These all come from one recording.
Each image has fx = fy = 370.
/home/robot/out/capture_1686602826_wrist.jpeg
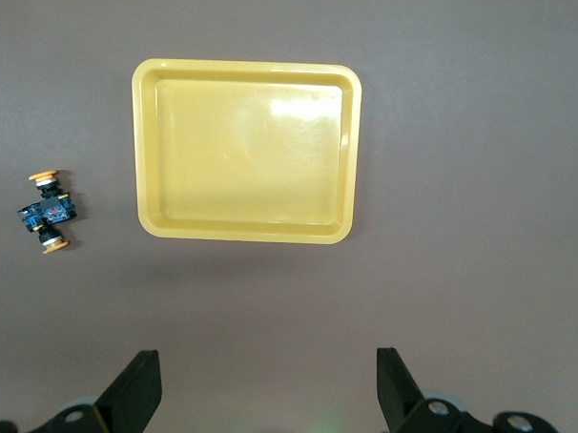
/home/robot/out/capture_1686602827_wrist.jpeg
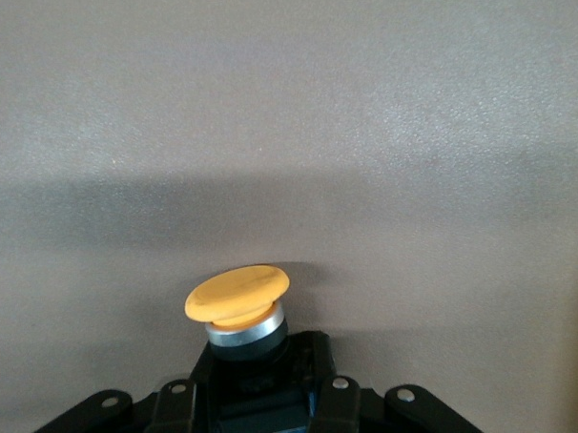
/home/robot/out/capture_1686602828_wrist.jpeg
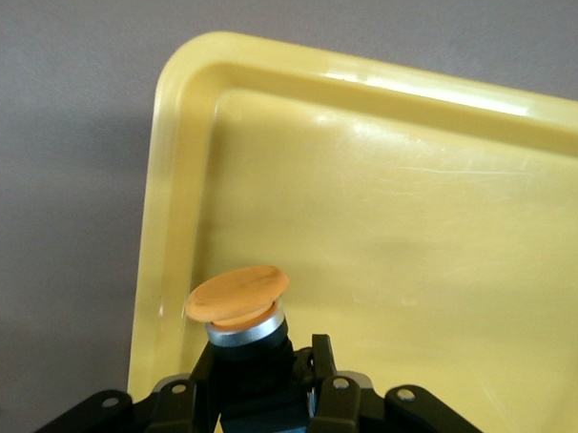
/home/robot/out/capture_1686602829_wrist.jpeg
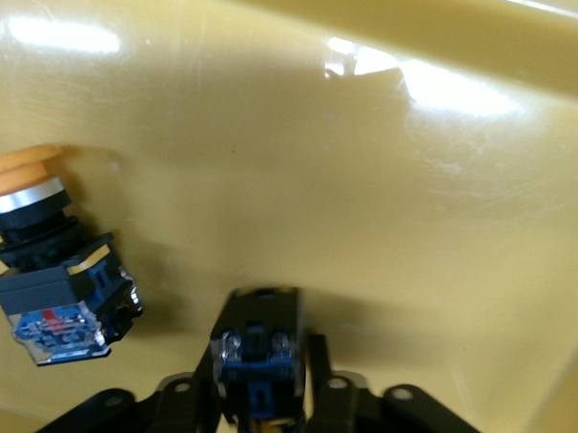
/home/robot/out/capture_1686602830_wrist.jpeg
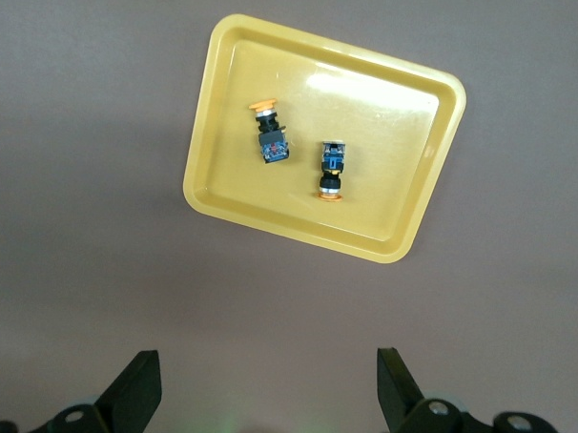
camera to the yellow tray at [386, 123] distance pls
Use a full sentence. Seen from the camera, the yellow tray at [386, 123] lies at a depth of 50.0 centimeters.
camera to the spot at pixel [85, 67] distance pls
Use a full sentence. Measured from the camera, the spot at pixel [85, 67] is 51.4 centimeters away.
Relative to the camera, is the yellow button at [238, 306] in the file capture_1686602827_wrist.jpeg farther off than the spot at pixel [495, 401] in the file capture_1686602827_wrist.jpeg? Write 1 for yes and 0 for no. 0
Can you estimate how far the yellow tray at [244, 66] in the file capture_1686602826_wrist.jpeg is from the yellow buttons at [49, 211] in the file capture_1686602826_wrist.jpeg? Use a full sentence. The real-world distance between the yellow buttons at [49, 211] in the file capture_1686602826_wrist.jpeg and the yellow tray at [244, 66] in the file capture_1686602826_wrist.jpeg is approximately 37.8 centimeters.
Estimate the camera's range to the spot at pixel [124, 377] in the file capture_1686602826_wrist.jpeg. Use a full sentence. The image puts the spot at pixel [124, 377] in the file capture_1686602826_wrist.jpeg at a depth of 12.6 centimeters.
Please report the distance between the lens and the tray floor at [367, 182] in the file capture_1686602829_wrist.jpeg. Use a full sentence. The image puts the tray floor at [367, 182] in the file capture_1686602829_wrist.jpeg at a depth of 13.3 centimeters.
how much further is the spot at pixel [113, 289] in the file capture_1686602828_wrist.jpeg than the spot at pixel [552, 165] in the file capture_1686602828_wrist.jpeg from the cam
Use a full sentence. The distance from the camera to the spot at pixel [113, 289] in the file capture_1686602828_wrist.jpeg exceeds that to the spot at pixel [552, 165] in the file capture_1686602828_wrist.jpeg by 4.0 centimeters.
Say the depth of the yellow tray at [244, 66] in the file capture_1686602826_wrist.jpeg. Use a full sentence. The yellow tray at [244, 66] in the file capture_1686602826_wrist.jpeg is at a depth of 52.7 centimeters.
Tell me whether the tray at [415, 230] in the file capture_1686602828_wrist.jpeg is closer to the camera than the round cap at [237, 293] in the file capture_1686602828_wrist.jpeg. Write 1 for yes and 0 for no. 0
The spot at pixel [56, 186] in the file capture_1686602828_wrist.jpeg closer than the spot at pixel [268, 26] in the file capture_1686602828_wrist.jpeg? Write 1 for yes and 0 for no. 0
